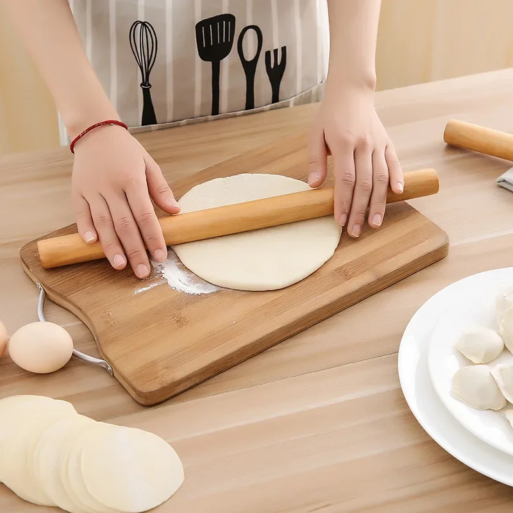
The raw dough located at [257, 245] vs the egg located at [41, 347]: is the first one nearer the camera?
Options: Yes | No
No
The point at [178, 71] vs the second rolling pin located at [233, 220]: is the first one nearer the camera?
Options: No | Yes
No
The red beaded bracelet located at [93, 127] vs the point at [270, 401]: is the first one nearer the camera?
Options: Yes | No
No
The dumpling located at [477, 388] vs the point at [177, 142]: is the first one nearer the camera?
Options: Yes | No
Yes
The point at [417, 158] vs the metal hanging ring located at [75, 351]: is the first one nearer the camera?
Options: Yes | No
No
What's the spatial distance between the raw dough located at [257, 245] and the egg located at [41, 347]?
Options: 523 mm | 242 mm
242 mm
